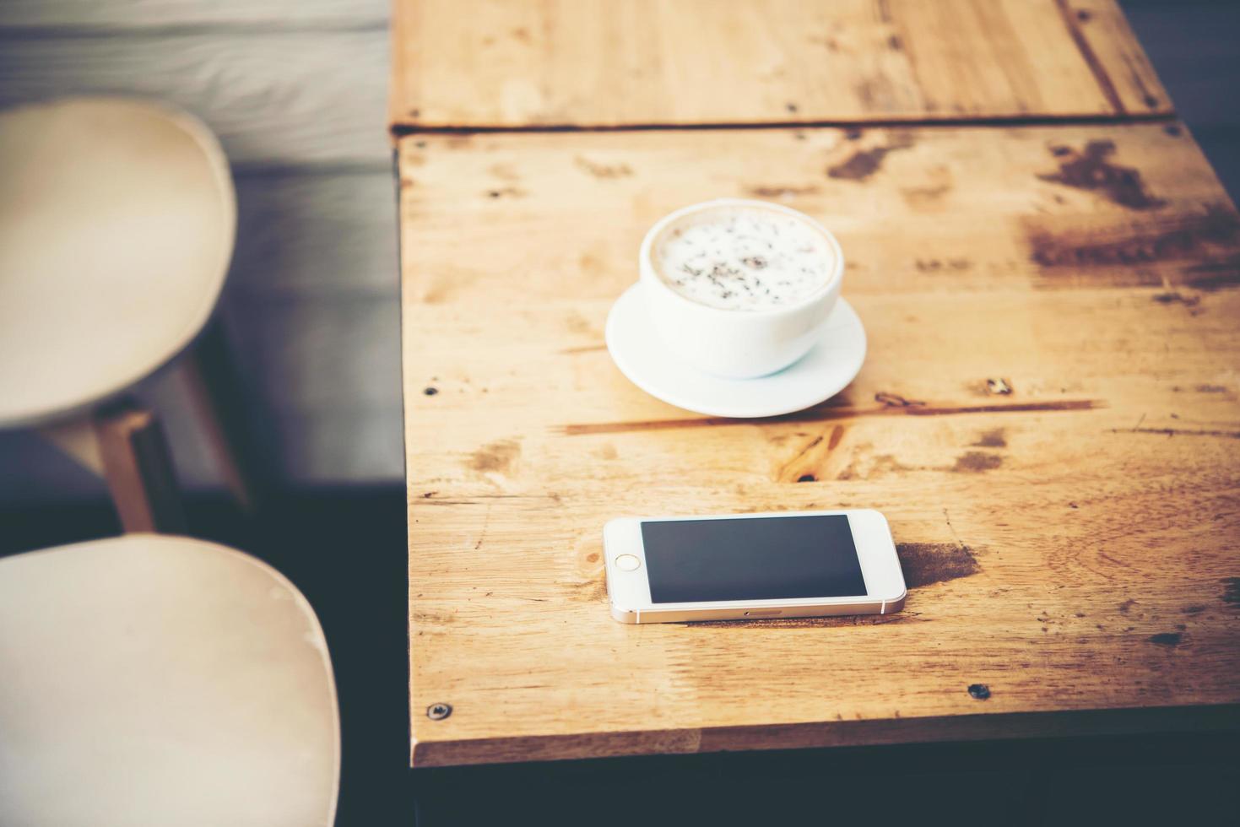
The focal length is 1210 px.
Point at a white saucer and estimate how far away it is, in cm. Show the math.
Position in the image: (735, 393)
Endpoints: (611, 356), (854, 373)
Size in pixels = √((854 - 611)² + (373 - 356)²) = 244 px
Real size ≈ 11.7 cm
Distance = focal length · real size / size in pixels = 1210 · 11.7 / 244 = 58.0 cm
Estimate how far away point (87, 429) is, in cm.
78.4
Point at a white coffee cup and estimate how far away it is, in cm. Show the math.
Position in the image: (735, 327)
Endpoints: (647, 298), (825, 322)
Size in pixels = √((825 - 647)² + (322 - 298)²) = 180 px
Real size ≈ 8.2 cm
Distance = focal length · real size / size in pixels = 1210 · 8.2 / 180 = 55.1 cm
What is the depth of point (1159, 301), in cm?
64.3
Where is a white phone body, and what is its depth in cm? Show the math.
Position in the image: (655, 613)
Endpoints: (608, 578), (903, 573)
Size in pixels = √((903 - 608)² + (578 - 573)²) = 295 px
Real size ≈ 12.4 cm
Distance = focal length · real size / size in pixels = 1210 · 12.4 / 295 = 50.9 cm
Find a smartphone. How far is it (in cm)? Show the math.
Position in the image: (751, 565)
Endpoints: (608, 570), (898, 563)
Size in pixels = √((898 - 608)² + (570 - 563)²) = 290 px
Real size ≈ 12.3 cm
Distance = focal length · real size / size in pixels = 1210 · 12.3 / 290 = 51.3 cm
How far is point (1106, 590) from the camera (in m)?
0.516
